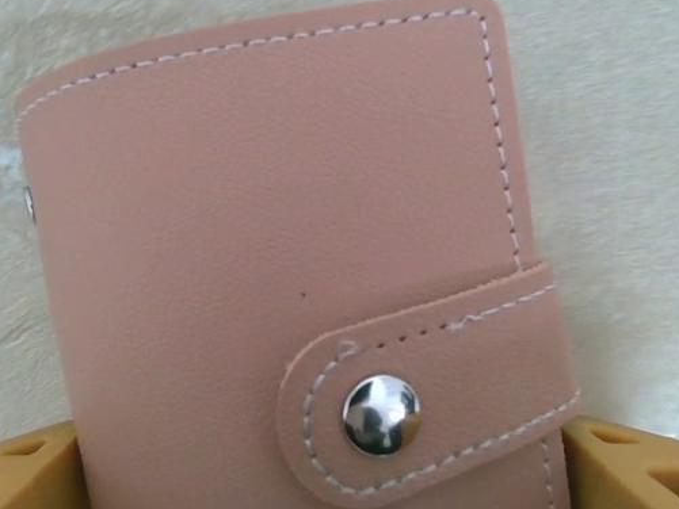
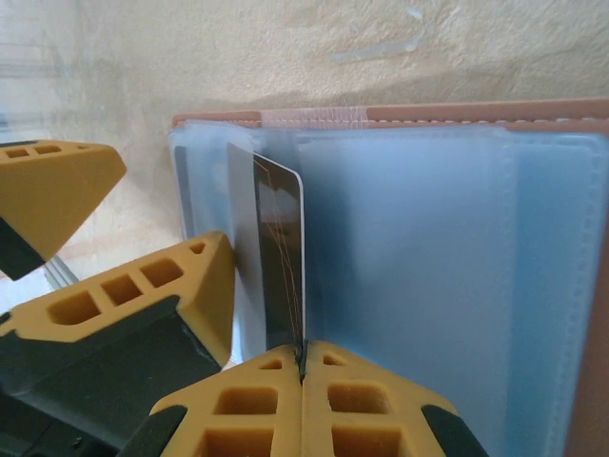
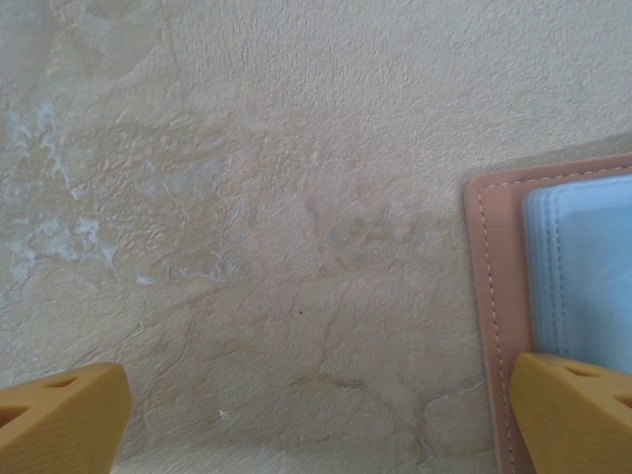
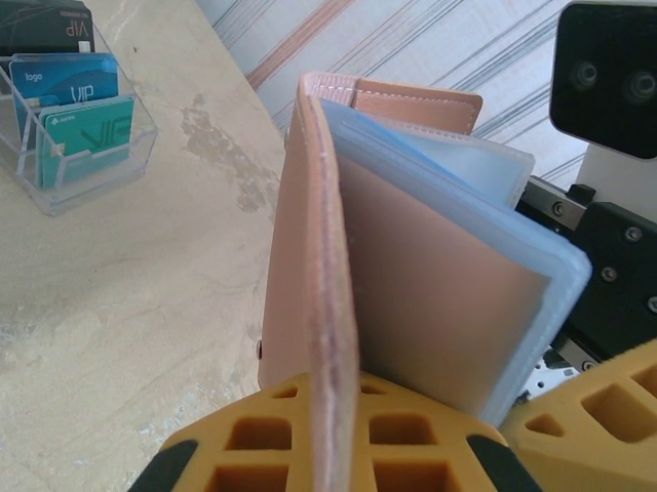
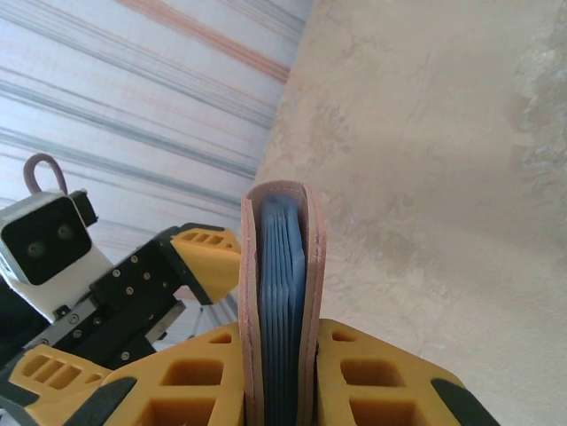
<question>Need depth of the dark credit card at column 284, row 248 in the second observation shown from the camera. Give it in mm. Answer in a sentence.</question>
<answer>The dark credit card at column 284, row 248 in the second observation shown sits about 105mm away.</answer>
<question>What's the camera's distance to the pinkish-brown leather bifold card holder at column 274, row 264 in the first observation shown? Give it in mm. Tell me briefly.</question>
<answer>Close to 66mm.</answer>
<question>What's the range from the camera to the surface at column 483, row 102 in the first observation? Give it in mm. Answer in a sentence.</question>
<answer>The depth is 70mm.</answer>
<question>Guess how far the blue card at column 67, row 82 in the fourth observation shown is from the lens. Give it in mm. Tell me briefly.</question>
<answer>282mm or so.</answer>
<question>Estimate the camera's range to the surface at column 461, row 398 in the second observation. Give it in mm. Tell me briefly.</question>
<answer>88mm, roughly.</answer>
